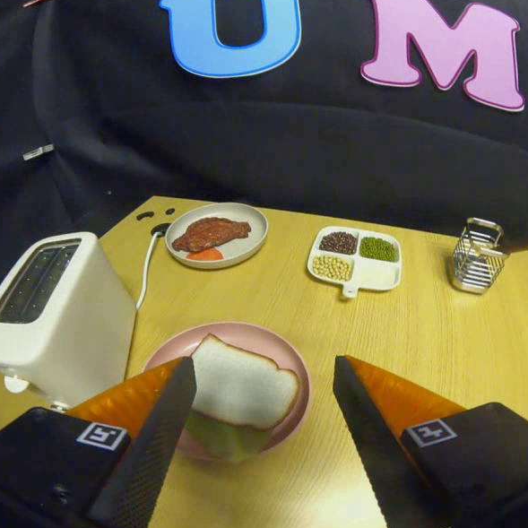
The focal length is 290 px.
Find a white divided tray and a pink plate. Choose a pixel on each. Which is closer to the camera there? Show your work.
White divided tray: pixel (374, 272), depth ~ 44.7 cm
Pink plate: pixel (246, 335), depth ~ 36.6 cm
Comparison: 36.6 < 44.7
Closer to the camera: pink plate
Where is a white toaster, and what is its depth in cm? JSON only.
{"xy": [56, 324], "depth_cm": 20.8}
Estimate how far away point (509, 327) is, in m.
0.33
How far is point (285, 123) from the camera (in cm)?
54.3
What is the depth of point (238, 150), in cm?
62.0
